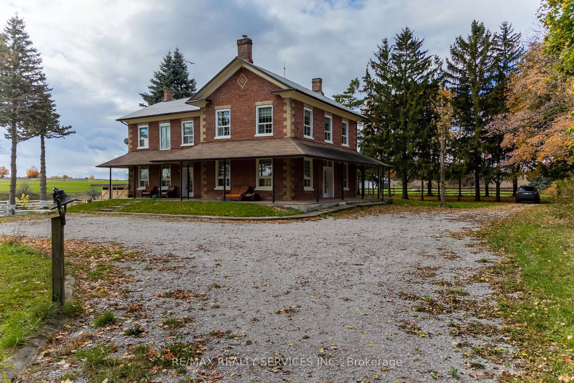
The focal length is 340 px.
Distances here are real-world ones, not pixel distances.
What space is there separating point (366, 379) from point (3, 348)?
3.50 metres

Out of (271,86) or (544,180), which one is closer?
(271,86)

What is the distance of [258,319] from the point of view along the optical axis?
170 inches

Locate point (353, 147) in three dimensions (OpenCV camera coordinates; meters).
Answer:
(5.28, -3.47, 26.80)

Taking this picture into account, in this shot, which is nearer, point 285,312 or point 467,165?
point 285,312

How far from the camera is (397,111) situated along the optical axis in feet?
110

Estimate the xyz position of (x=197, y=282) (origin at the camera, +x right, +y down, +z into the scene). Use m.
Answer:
(-1.55, 1.57, 5.84)

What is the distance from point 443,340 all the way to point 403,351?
598 millimetres

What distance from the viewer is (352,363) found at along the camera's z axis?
3.27m

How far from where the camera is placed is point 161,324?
4.20m

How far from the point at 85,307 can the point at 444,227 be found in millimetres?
12360

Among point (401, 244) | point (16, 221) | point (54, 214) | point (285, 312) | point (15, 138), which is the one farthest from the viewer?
point (15, 138)

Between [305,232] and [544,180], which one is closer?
[305,232]

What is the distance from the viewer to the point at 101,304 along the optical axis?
16.2 ft

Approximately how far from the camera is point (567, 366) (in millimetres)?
3121

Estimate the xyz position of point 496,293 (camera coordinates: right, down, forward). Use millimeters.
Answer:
(3266, 1590, 5293)

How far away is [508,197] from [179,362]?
3968cm

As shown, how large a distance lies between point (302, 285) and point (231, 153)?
14.1 meters

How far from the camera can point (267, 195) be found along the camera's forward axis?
20.4m

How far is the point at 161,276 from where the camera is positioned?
20.5 ft

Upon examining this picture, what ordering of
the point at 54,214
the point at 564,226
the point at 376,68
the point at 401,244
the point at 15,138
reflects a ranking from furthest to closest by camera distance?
the point at 376,68
the point at 15,138
the point at 54,214
the point at 564,226
the point at 401,244

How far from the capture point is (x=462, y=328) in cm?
405

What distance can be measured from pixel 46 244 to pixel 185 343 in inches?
316
